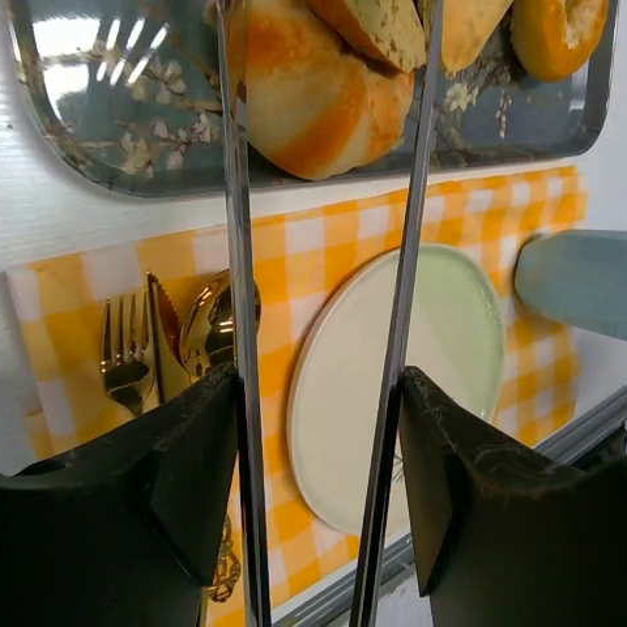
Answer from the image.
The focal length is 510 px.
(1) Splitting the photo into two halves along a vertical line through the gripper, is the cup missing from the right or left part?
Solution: Left
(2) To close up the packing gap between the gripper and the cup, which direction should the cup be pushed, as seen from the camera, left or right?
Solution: Left
